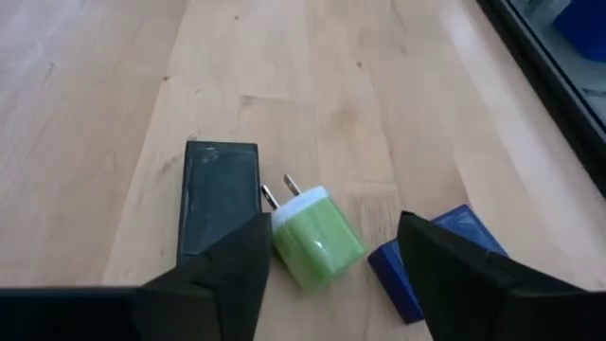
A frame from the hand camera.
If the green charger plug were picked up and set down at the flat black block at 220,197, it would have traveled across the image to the left.
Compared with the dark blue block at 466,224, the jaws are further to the left in the image.
